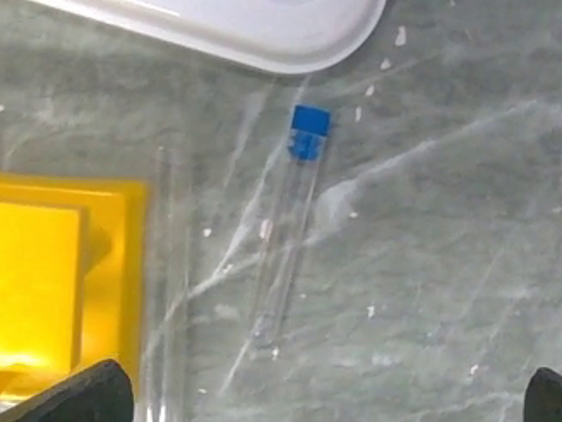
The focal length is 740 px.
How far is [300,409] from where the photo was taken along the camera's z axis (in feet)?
0.889

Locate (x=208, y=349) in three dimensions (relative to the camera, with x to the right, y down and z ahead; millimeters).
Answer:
(-26, 50, 267)

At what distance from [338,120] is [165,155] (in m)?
0.061

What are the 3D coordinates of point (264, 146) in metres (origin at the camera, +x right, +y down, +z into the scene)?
(-0.005, -0.022, 0.264)

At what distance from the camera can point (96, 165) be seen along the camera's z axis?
26.1cm

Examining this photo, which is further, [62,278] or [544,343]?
[544,343]

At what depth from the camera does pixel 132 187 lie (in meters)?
0.255

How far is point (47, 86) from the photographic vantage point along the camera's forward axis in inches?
10.16

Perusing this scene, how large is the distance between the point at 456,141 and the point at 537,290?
0.065 m

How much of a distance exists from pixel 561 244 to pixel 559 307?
25mm

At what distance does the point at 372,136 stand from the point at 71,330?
13.4cm

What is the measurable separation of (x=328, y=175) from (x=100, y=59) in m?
0.085

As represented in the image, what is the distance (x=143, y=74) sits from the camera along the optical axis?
10.22 inches

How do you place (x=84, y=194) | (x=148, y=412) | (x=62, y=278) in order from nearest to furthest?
(x=62, y=278)
(x=84, y=194)
(x=148, y=412)

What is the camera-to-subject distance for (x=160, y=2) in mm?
245

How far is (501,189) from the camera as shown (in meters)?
0.270

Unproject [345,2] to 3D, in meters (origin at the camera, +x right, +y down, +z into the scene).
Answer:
(0.022, -0.067, 0.248)

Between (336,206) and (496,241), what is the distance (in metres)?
0.062

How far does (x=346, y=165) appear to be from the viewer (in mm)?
266

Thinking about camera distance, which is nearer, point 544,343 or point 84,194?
point 84,194

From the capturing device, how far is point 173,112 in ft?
0.857

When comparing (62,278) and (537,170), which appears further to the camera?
(537,170)

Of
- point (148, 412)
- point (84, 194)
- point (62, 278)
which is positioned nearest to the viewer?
point (62, 278)
